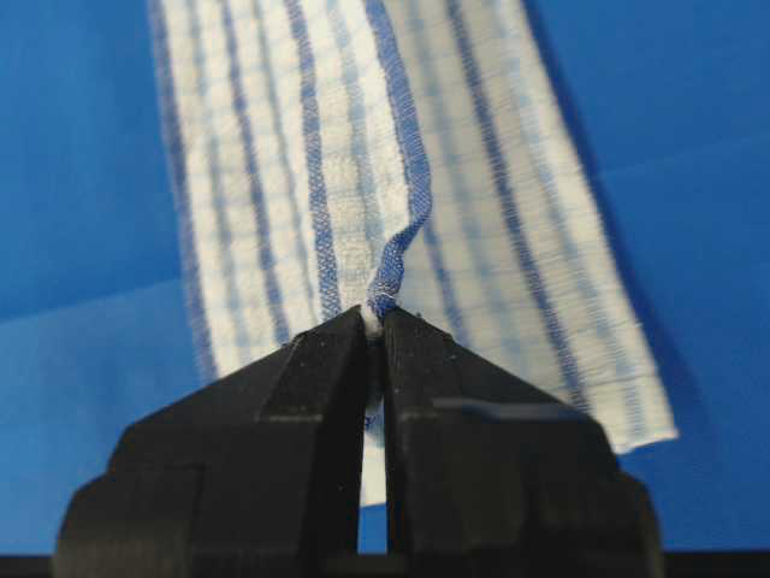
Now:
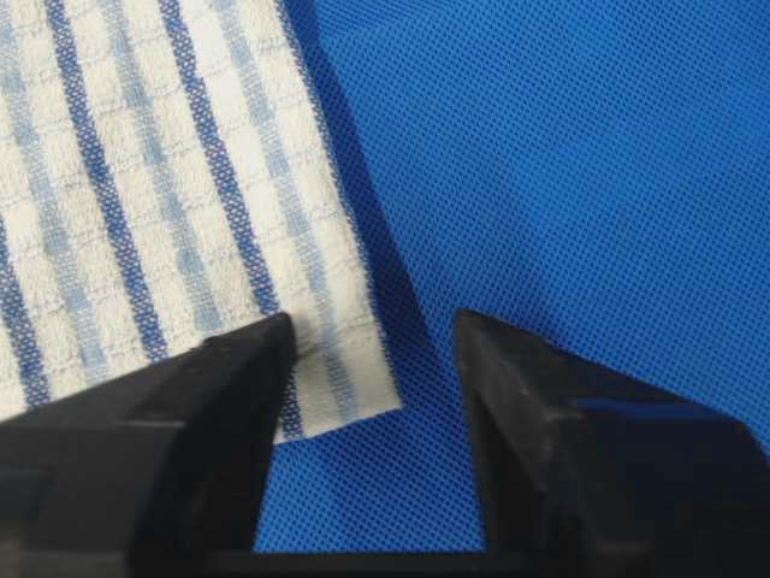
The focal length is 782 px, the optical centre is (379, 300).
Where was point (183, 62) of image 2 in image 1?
[497, 168]
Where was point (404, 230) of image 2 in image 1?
[666, 293]
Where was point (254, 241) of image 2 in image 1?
[549, 296]
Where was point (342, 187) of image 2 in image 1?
[617, 259]
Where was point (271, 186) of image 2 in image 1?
[563, 256]
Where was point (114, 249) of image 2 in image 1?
[443, 300]
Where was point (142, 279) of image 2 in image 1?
[462, 322]
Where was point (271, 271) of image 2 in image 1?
[562, 319]
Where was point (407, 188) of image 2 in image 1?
[668, 261]
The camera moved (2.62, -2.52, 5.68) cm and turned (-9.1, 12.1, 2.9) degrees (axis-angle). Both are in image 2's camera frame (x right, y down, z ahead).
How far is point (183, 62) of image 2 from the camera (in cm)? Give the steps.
In image 1: (497, 168)
Lens distortion: small
With the camera's turn undone = (497, 168) rotated by (9.1, -12.1, -2.9) degrees = (322, 35)
Shift in x = 322 - 183 = 139 px
Pixels from centre = 322 - 379 = -57 px
Depth = (focal length * move right - pixels from centre * move ahead) / shift = (782 * 2.62 - (-57) * 5.68) / 139 = (2048.84 - (-323.76)) / 139 = 2372.6 / 139 = 17.1 cm
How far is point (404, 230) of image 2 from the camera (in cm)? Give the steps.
In image 1: (666, 293)
Lens distortion: small
With the camera's turn undone = (666, 293) rotated by (9.1, -12.1, -2.9) degrees = (488, 161)
Shift in x = 488 - 404 = 84 px
Pixels from centre = 488 - 379 = 109 px
Depth = (focal length * move right - pixels from centre * move ahead) / shift = (782 * 2.62 - 109 * 5.68) / 84 = (2048.84 - 619.12) / 84 = 1429.72 / 84 = 17.0 cm
